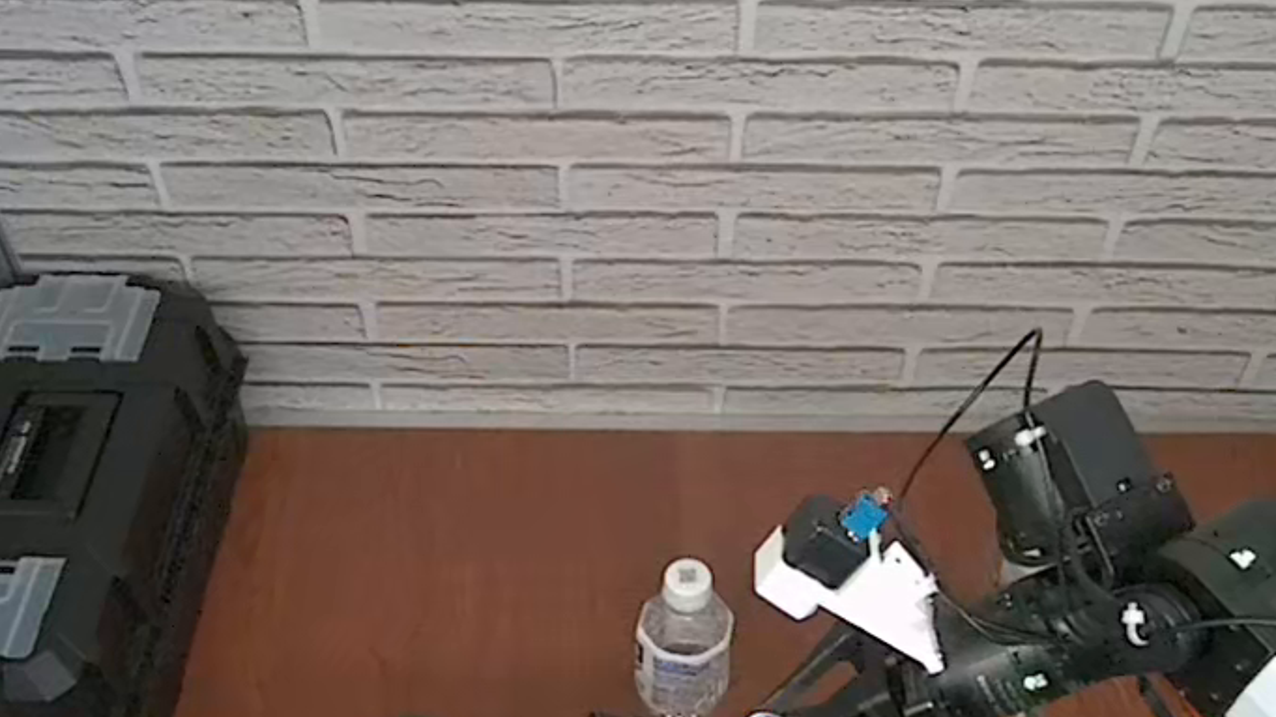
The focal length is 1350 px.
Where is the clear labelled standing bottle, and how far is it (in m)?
(685, 650), 0.871 m
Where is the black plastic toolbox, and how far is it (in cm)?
(8, 618), 87.0 cm
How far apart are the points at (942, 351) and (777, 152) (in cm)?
26.0
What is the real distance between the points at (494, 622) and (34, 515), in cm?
35.0
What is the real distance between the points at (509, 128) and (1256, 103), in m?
0.566
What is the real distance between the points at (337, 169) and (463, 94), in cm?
12.6
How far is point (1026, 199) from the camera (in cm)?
109.5
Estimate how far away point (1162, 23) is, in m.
0.973
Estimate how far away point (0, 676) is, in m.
0.846
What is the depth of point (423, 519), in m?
1.158
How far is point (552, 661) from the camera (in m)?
1.074
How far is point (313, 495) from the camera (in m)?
1.190
